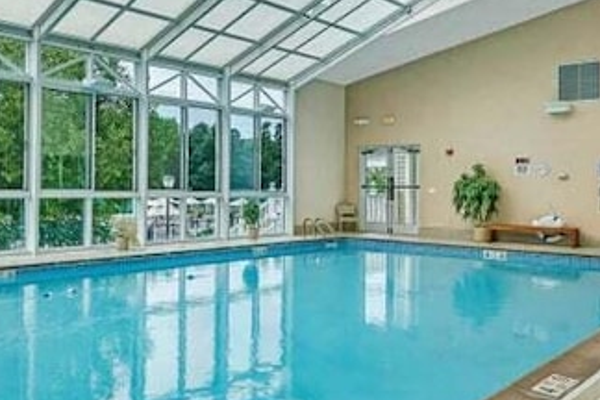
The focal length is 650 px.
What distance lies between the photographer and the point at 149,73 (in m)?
10.9

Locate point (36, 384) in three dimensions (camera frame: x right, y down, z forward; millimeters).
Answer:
(-1852, 1298, 4399)

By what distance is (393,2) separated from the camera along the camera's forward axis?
11720 mm

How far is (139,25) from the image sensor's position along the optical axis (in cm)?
984

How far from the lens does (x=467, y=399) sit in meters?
4.55

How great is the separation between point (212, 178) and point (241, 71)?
84.7 inches

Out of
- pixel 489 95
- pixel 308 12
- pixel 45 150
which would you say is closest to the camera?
pixel 45 150

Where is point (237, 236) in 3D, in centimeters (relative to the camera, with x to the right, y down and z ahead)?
(-125, 71, 1284)

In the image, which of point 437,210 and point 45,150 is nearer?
point 45,150

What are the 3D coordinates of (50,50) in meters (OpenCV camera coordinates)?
(-3.81, -2.29, 9.47)

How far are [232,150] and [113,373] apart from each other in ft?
26.9

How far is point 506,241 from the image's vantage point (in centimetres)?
1305

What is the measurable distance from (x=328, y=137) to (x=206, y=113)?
11.4 feet

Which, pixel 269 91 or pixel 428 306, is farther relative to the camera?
pixel 269 91

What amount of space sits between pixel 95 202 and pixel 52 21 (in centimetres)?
296

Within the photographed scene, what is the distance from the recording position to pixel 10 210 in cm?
903

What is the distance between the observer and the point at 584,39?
12.3 m

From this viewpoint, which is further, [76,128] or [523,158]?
[523,158]

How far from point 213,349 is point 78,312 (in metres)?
1.95

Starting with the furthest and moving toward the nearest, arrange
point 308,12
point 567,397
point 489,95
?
1. point 489,95
2. point 308,12
3. point 567,397

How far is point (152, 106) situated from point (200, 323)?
18.2ft

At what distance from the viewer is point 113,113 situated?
10.4 meters

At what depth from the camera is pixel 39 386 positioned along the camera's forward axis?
14.3 ft
